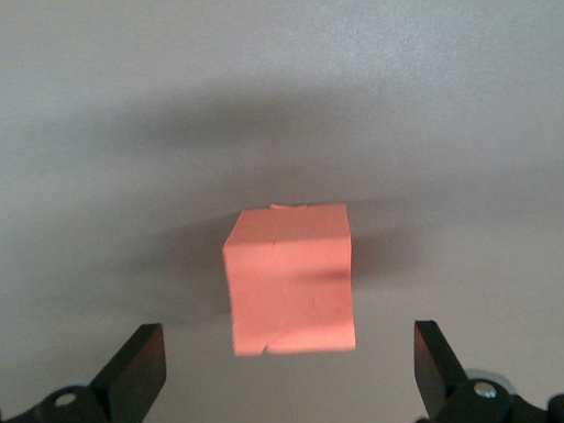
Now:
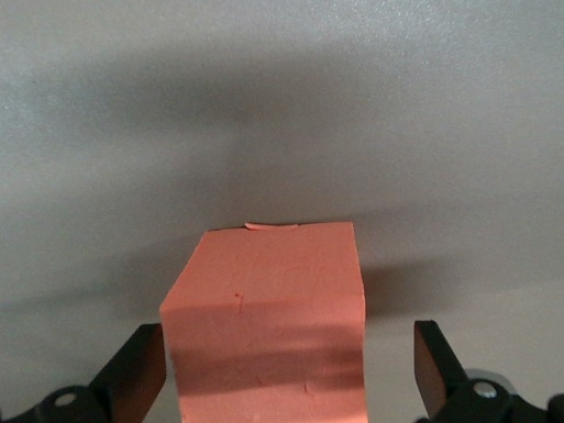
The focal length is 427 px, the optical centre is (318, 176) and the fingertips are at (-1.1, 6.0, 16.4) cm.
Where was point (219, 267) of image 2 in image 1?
[255, 228]
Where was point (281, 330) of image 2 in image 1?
[298, 260]
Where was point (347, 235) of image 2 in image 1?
[342, 210]
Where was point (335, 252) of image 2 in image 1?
[333, 219]
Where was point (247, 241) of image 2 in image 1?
[273, 214]
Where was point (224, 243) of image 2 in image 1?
[258, 215]
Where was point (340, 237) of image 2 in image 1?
[337, 212]
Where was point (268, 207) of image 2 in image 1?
[286, 193]
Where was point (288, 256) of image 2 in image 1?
[302, 222]
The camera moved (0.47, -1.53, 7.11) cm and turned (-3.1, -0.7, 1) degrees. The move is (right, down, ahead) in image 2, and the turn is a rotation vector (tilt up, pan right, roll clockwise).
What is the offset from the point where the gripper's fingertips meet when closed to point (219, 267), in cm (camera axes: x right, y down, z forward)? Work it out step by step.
Same point in image 1: (255, 228)
Lens distortion: small
With the camera's turn undone = (255, 228) rotated by (3.1, 0.7, -1) degrees = (261, 206)
Parallax in y = 206 - 267 = -61 px
Pixels from centre = 206 - 176 = 30 px
Depth = (focal length * move down - pixels from centre * move ahead) / parallax = (427 * (-1.53) - 30 * 7.11) / (-61) = (-653.31 - 213.3) / (-61) = -866.61 / (-61) = 14.2 cm
Right of the camera = (x - centre x) * depth / focal length = (219 - 318) * 14.2 / 427 = -3.3 cm
Down from the camera = (y - centre y) * depth / focal length = (267 - 176) * 14.2 / 427 = 3.0 cm
Offset = (right, down, depth) - fingertips = (-3.3, 3.0, 14.2) - (-1.1, 6.0, 16.4) = (-2.2, -3.0, -2.2) cm
Is that point where the fingertips would close? no
